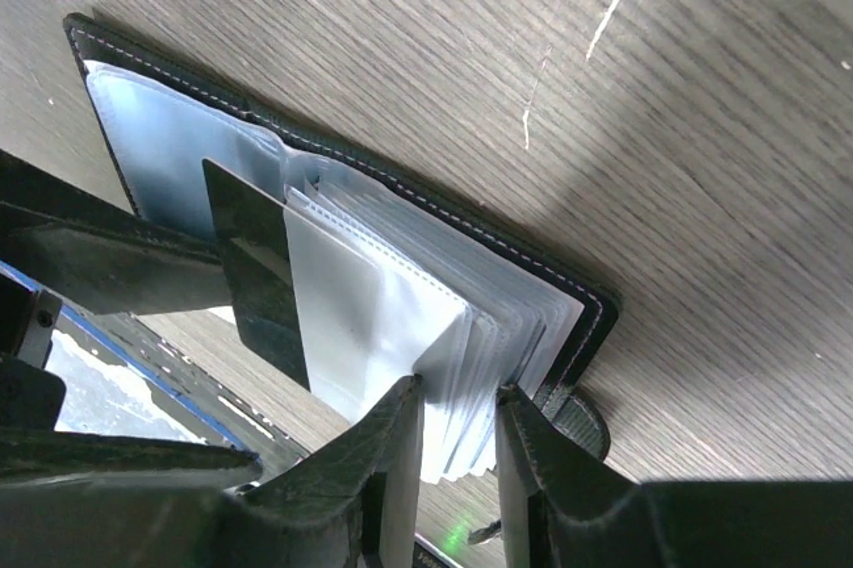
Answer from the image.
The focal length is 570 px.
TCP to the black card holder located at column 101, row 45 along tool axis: 0.06 meters
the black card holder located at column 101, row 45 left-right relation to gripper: left
